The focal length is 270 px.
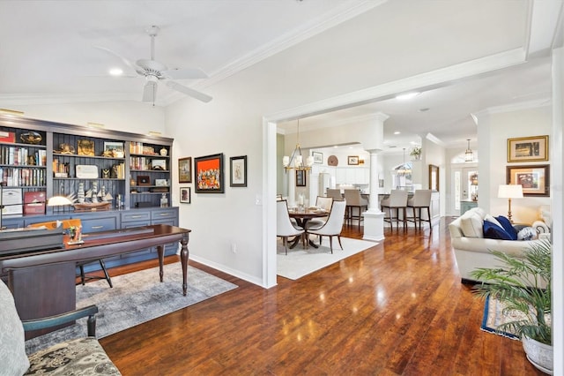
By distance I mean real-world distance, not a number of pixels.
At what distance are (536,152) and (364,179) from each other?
669 centimetres

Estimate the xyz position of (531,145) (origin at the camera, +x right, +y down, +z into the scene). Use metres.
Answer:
(4.86, -0.83, 5.27)

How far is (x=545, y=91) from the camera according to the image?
4.60 m

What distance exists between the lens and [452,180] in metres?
10.6

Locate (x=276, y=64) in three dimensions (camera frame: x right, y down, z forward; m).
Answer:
(-0.07, -1.51, 3.33)

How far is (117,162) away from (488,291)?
17.5 feet

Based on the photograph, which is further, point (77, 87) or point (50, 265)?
point (77, 87)

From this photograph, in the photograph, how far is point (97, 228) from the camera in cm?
406

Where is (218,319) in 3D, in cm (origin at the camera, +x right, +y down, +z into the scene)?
(-61, 126, 258)

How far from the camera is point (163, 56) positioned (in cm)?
341

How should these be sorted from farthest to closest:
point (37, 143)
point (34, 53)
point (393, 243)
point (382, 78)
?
point (393, 243), point (37, 143), point (34, 53), point (382, 78)

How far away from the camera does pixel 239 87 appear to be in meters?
3.77

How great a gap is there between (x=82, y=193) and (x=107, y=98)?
1599 mm

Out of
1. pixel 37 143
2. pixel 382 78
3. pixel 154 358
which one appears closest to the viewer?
pixel 154 358

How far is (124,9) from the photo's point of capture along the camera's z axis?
7.96 ft

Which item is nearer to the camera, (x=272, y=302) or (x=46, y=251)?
(x=46, y=251)

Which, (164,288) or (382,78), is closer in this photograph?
(382,78)

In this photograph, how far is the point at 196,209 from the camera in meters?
4.62

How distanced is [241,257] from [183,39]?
2.78 meters

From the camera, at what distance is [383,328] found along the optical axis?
7.92 feet

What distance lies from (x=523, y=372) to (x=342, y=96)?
2.54m

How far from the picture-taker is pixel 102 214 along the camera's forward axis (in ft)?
13.4

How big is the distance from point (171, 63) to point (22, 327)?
3.29 meters
